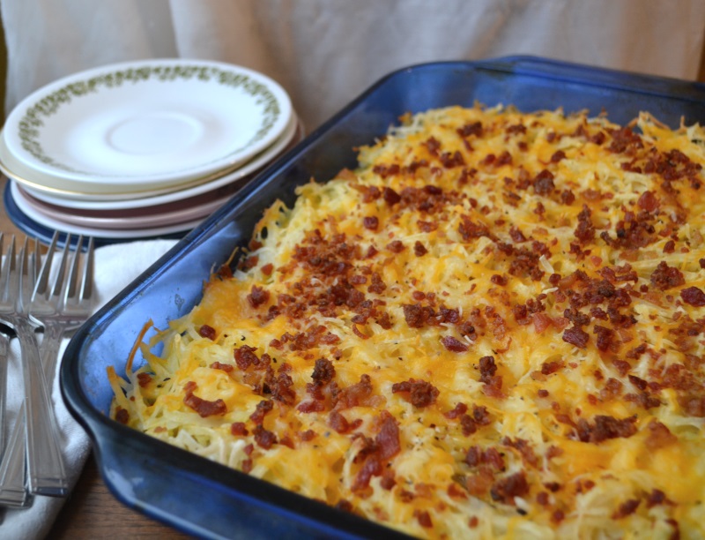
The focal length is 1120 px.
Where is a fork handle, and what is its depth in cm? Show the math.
Pixel: (40, 422)
Endpoints: (24, 319), (50, 494)
Size in pixels = sqrt((50 - 24)**2 + (494 - 319)**2) = 177 px
Real size ~ 8.0 cm
Depth = focal length * real size / size in pixels = 1120 * 8.0 / 177 = 50.6 cm
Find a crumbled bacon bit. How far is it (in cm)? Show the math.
Pixel: (605, 429)
Endpoints: (578, 431), (635, 425)
Size in pixels = sqrt((635 - 578)**2 + (431 - 425)**2) = 57 px
Real size ~ 2.5 cm
Depth = focal length * real size / size in pixels = 1120 * 2.5 / 57 = 49.1 cm
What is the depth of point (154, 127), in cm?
74.6
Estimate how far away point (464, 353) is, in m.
0.536
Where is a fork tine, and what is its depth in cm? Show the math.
Pixel: (46, 271)
Endpoints: (37, 297), (56, 231)
Size in pixels = sqrt((56 - 37)**2 + (297 - 231)**2) = 69 px
Real size ~ 3.7 cm
Depth = focal length * real size / size in pixels = 1120 * 3.7 / 69 = 60.1 cm
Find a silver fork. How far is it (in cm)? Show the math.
Pixel: (63, 298)
Endpoints: (48, 390), (78, 236)
Size in pixels = sqrt((78 - 48)**2 + (390 - 236)**2) = 157 px
Real size ~ 8.3 cm
Depth = focal length * real size / size in pixels = 1120 * 8.3 / 157 = 59.2 cm
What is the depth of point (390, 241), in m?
0.612
